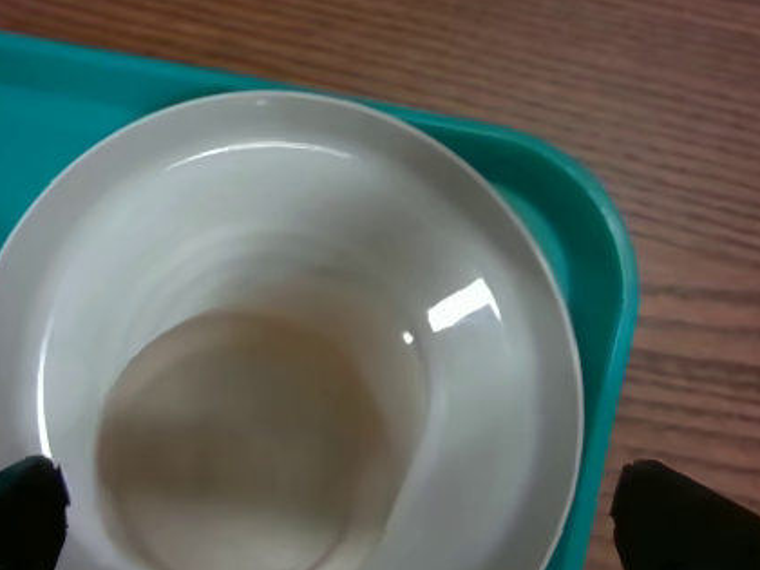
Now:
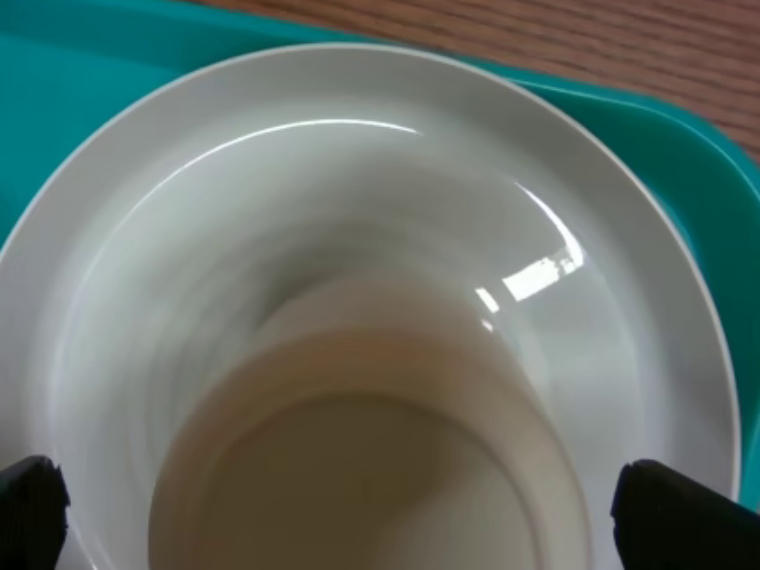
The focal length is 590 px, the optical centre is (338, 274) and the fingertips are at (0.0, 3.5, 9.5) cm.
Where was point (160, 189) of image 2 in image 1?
[124, 210]
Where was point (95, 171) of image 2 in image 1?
[69, 196]
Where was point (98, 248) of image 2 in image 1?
[74, 260]
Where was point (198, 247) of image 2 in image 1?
[157, 256]
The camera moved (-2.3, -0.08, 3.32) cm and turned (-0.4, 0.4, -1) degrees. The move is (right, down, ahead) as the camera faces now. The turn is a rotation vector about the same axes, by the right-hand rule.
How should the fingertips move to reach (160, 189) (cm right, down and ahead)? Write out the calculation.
Match in image 1: (124, 210)
Lens distortion: small
With the camera's turn undone = (124, 210) rotated by (0.4, -0.4, 1) degrees = (120, 202)
Shift in x = 120 - 160 = -40 px
Pixels from centre = 120 - 338 = -218 px
Depth = (focal length * move right - pixels from centre * move ahead) / shift = (590 * (-2.3) - (-218) * 3.32) / (-40) = (-1357 - (-723.76)) / (-40) = -633.24 / (-40) = 15.8 cm
Right of the camera = (x - centre x) * depth / focal length = (160 - 338) * 15.8 / 590 = -4.8 cm
Down from the camera = (y - centre y) * depth / focal length = (189 - 274) * 15.8 / 590 = -2.3 cm
From the fingertips = (right, down, depth) - fingertips = (-4.8, -2.3, 15.8) - (0.0, 3.5, 9.5) = (-4.8, -5.8, 6.3) cm
If I closed now, would that point be between the fingertips? no
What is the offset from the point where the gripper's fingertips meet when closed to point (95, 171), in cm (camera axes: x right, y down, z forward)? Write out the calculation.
Match in image 1: (69, 196)
Lens distortion: small
With the camera's turn undone = (69, 196) rotated by (0.4, -0.4, 1) degrees = (65, 187)
Shift in x = 65 - 95 = -30 px
Pixels from centre = 65 - 338 = -273 px
Depth = (focal length * move right - pixels from centre * move ahead) / shift = (590 * (-2.3) - (-273) * 3.32) / (-30) = (-1357 - (-906.36)) / (-30) = -450.64 / (-30) = 15.0 cm
Right of the camera = (x - centre x) * depth / focal length = (95 - 338) * 15.0 / 590 = -6.2 cm
Down from the camera = (y - centre y) * depth / focal length = (171 - 274) * 15.0 / 590 = -2.6 cm
From the fingertips = (right, down, depth) - fingertips = (-6.2, -2.6, 15.0) - (0.0, 3.5, 9.5) = (-6.2, -6.1, 5.5) cm
If I closed now, would that point be between the fingertips? no
